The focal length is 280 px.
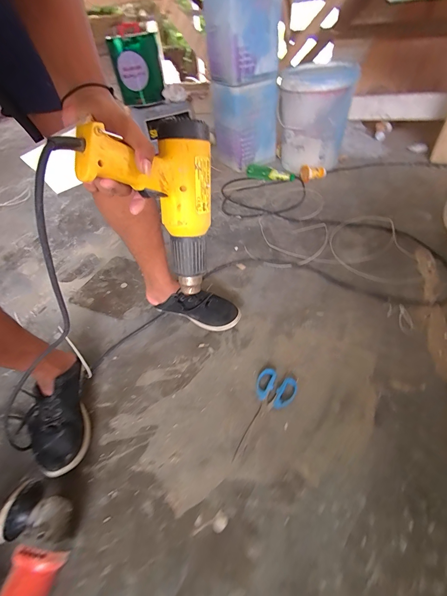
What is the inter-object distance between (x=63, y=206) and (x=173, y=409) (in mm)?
1233

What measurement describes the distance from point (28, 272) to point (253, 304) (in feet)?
2.72

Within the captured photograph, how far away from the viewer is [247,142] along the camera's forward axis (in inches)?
51.58

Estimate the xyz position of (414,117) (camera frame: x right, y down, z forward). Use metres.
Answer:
(0.913, -0.864, 1.328)

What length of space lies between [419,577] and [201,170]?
26.06 inches

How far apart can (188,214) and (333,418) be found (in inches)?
19.15

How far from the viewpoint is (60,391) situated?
57.8cm

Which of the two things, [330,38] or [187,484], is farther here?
[330,38]

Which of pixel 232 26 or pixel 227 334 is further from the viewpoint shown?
pixel 232 26

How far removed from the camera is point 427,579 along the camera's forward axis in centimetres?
40.3

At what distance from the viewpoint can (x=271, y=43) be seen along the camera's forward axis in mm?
1134

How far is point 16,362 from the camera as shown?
50.6 cm

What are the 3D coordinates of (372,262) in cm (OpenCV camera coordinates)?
(46.4, -10.9, 86.2)

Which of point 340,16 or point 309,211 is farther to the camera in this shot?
point 340,16

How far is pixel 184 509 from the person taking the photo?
0.49 m

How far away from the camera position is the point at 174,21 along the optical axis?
1.61m

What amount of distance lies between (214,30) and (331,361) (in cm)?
138.7

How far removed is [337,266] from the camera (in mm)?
868

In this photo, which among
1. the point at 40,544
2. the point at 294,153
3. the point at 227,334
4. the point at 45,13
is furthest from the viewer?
the point at 294,153

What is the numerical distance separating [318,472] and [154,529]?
0.988 feet

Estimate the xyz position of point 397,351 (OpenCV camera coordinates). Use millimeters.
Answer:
(409, 126, 651)

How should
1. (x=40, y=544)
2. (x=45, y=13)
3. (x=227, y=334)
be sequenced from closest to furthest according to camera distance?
(x=45, y=13), (x=40, y=544), (x=227, y=334)

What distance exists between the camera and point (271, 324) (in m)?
0.74
